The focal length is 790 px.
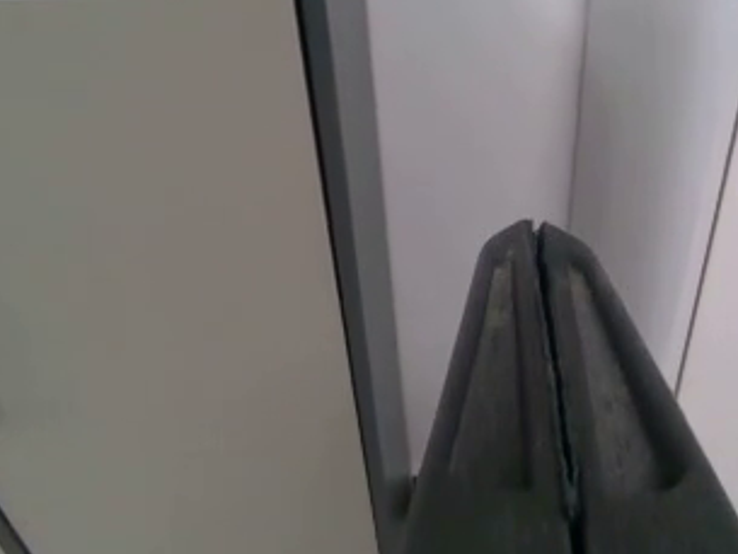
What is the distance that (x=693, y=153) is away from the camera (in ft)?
1.25

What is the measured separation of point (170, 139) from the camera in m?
0.36

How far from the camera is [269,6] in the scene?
321mm

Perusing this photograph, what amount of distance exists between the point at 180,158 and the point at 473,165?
392 millimetres

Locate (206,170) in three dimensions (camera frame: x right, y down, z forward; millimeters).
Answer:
(-72, -48, 373)

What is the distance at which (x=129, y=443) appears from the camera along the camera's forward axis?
0.50 m

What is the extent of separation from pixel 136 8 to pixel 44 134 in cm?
7.7

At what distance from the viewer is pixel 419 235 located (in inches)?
30.31

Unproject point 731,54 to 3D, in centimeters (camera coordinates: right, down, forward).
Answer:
(15.4, -9.5, 32.7)

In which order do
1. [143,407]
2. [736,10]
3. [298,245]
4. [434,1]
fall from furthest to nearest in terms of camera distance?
1. [434,1]
2. [143,407]
3. [298,245]
4. [736,10]

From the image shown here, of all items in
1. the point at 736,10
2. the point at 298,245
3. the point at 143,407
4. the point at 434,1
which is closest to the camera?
the point at 736,10

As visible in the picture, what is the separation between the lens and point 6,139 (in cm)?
37.1

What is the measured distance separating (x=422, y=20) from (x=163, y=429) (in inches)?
14.27

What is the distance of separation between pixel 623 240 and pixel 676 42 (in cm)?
16.8

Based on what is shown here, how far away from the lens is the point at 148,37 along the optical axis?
33.4 centimetres

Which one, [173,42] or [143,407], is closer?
[173,42]

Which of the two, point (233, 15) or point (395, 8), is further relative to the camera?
point (395, 8)

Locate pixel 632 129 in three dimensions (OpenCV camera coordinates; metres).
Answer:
(0.166, -0.093, 0.492)

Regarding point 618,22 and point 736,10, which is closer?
point 736,10

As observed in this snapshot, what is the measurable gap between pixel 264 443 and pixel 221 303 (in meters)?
0.11

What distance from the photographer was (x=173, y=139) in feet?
1.19

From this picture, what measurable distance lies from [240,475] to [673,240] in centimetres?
30.1

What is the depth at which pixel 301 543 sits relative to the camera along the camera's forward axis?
1.867ft
